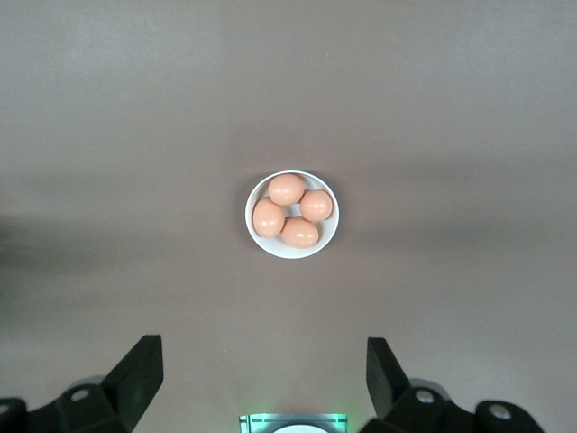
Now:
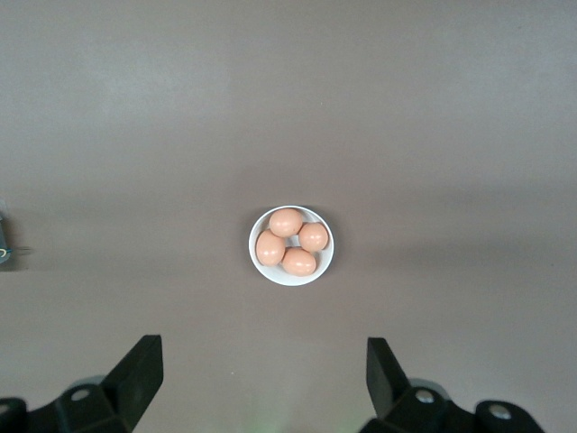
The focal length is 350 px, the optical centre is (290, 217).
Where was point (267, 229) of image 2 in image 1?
[265, 197]
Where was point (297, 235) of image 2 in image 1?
[299, 204]
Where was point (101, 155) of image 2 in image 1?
[73, 111]
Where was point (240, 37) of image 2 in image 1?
out of view
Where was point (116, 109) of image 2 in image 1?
[88, 56]
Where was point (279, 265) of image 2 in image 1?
[278, 236]
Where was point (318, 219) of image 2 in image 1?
[322, 186]
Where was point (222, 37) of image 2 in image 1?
out of view
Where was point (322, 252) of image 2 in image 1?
[325, 222]
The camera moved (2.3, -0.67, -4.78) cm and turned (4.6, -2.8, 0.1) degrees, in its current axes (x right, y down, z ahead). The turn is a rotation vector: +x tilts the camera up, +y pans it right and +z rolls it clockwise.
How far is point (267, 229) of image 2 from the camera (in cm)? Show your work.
Same point in image 1: (265, 197)
Lens distortion: small
Corrected for the turn = (265, 197) rotated by (-4.6, 2.8, -0.1) degrees = (282, 225)
Parallax in x = 282 - 267 = 15 px
Pixels from centre = 282 - 290 = -8 px
Depth = (focal length · move right - pixels from centre · move ahead) / parallax = (350 · 2.3 - (-8) · (-4.78)) / 15 = (805 - 38.24) / 15 = 766.76 / 15 = 51.1 cm
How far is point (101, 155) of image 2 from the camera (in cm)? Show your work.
Same point in image 1: (73, 111)
Lens distortion: small
Corrected for the turn = (73, 111) rotated by (-4.6, 2.8, -0.1) degrees = (100, 144)
Parallax in y = 144 - 155 = -11 px
Pixels from centre = 144 - 217 = -73 px
Depth = (focal length · move down - pixels from centre · move ahead) / parallax = (350 · (-0.67) - (-73) · (-4.78)) / (-11) = (-234.5 - 348.94) / (-11) = -583.44 / (-11) = 53.0 cm
